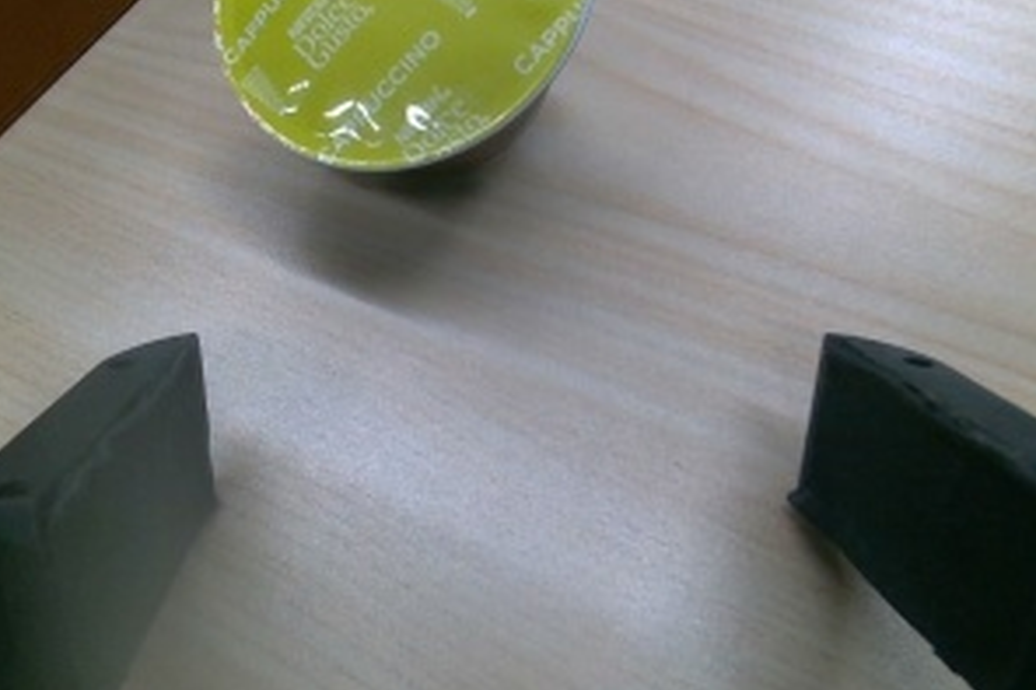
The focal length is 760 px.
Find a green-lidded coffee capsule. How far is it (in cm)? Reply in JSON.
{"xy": [400, 15], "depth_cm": 9.7}
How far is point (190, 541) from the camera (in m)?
0.096
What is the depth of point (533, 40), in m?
0.093
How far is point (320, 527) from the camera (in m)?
0.100
